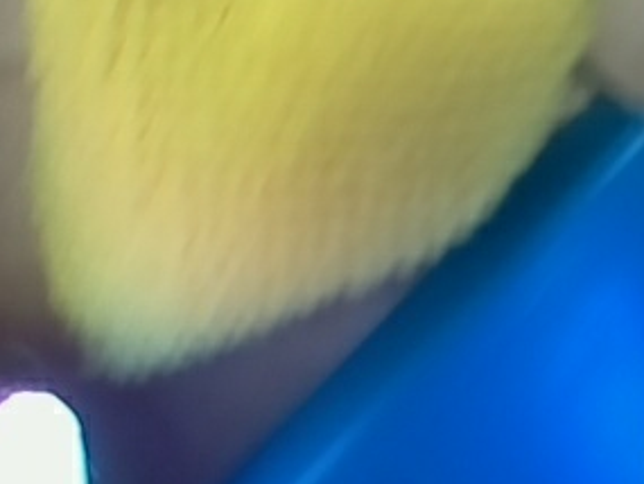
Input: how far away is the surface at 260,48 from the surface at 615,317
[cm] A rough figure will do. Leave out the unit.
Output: 4
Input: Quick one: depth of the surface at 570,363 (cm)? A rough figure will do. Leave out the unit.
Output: 7
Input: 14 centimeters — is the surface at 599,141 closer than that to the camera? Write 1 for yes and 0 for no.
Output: 1
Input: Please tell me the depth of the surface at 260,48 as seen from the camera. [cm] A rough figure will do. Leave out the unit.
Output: 6
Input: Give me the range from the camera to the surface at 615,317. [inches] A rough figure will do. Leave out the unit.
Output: 3
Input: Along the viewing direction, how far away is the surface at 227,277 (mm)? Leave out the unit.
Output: 67
